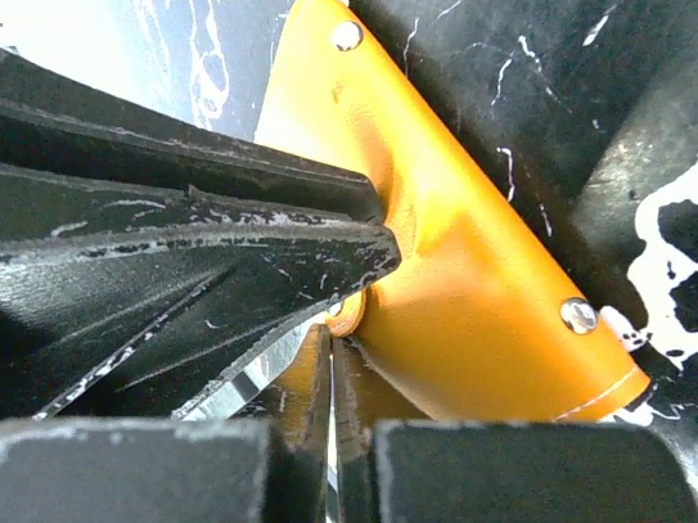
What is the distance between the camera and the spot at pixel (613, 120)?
Close to 8.0cm.
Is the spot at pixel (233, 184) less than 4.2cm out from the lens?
No.
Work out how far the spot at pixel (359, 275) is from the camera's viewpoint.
Roughly 10.3cm.
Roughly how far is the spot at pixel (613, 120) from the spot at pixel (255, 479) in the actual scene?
7.6cm or so.
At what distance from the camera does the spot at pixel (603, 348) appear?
Its depth is about 8.6cm.
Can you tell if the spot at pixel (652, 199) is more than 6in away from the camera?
No.
